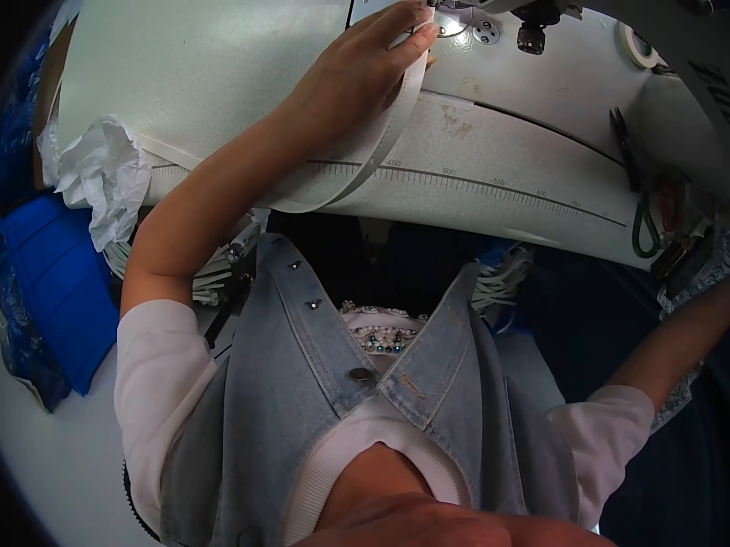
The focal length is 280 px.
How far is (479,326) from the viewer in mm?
296

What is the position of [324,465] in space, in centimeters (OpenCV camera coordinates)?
(-3.3, 13.9, 16.7)

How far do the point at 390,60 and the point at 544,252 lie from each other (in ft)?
3.04

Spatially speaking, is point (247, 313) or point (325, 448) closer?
point (325, 448)

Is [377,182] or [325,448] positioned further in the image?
[377,182]

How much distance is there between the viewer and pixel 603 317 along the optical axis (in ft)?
1.99

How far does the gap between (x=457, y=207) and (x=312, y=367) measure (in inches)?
7.48

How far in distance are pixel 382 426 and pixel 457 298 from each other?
14.9cm

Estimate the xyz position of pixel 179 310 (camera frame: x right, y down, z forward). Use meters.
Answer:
(-0.172, 0.033, 0.216)

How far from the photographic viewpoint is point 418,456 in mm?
180

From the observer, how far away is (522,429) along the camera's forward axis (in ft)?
0.60

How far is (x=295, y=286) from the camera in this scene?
303 mm

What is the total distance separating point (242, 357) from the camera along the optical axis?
21.5 centimetres

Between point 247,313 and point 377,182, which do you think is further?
point 247,313

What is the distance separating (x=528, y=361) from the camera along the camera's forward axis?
0.99 metres

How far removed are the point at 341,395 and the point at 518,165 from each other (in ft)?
0.83

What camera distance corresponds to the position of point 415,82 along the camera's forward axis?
16.5cm

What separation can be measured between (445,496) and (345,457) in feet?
0.26

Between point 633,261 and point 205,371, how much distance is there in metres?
0.51

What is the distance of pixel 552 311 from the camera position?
0.82 meters

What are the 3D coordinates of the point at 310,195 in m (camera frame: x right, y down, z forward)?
(-0.050, -0.071, 0.248)

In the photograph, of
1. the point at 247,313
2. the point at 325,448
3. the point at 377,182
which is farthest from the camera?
the point at 247,313

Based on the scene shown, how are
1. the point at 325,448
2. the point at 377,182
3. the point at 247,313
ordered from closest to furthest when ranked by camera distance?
1. the point at 325,448
2. the point at 377,182
3. the point at 247,313
